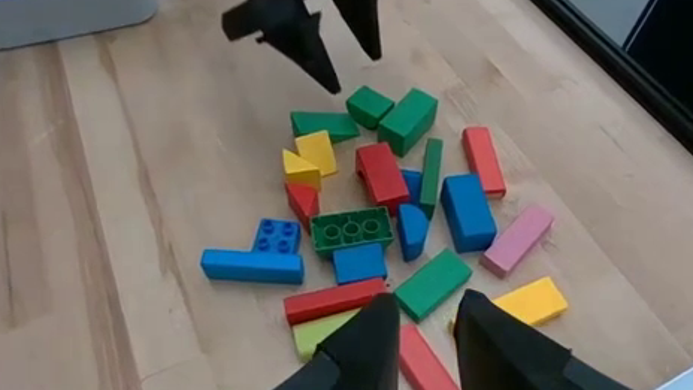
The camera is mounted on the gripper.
What depth would a depth sensor at the camera report for the yellow bar near column 529, row 302, in inches?

14.0 inches

Which lies at the greater depth: point column 404, row 127 or point column 266, row 26?

point column 404, row 127

From this vantage point, how far off is the pink bar near column 517, row 238, in inches?

15.4 inches

Going by depth from the camera, is point column 144, row 81 the nearer one relative to point column 11, row 259? Return a boolean.

false

What is the distance between the camera and point column 8, row 193, in inches?

17.5 inches

Point column 575, row 304 further away than point column 277, row 174? Return a boolean.

false

